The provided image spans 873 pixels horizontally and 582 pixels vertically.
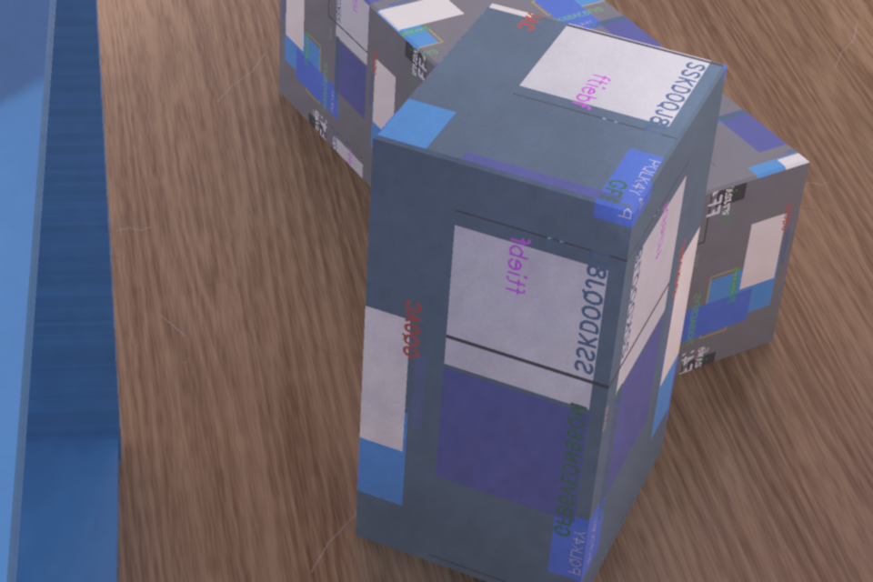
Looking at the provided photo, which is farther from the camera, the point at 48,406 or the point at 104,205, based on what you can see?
the point at 48,406

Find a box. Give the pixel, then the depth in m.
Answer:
(528, 294), 0.464 m

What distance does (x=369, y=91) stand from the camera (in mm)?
649

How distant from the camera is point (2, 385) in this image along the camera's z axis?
231 mm

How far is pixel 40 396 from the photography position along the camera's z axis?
0.538 m

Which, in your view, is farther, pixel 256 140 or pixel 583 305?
pixel 256 140

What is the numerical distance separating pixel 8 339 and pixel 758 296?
39.0cm

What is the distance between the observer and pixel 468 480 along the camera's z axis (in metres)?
0.507

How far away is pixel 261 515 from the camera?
54.1cm

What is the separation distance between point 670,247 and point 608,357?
42 mm

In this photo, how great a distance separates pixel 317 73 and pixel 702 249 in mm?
174

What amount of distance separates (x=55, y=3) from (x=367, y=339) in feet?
0.629

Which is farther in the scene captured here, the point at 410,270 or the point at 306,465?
the point at 306,465

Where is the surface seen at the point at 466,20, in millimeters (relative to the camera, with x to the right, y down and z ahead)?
(10, -86, 627)

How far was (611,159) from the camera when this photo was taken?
1.491 feet

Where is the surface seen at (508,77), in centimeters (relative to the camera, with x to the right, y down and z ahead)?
(1.8, -5.2, 48.1)

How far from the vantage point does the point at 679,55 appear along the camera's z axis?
49.4 centimetres

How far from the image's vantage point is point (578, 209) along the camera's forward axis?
0.445 metres
